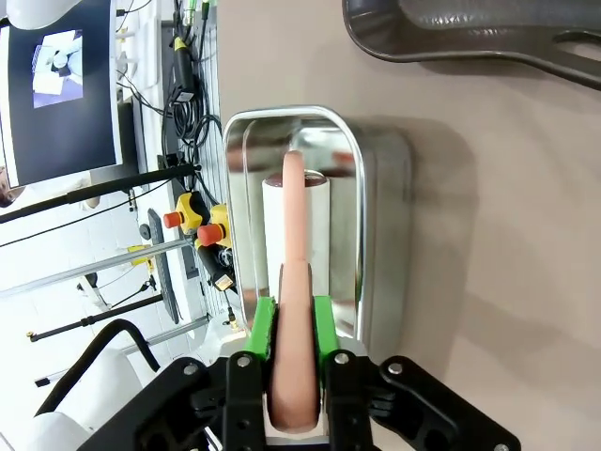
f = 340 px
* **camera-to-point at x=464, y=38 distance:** 0.125 m
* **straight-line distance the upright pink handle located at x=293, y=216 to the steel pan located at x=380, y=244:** 0.046 m
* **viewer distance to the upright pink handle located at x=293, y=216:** 0.168 m
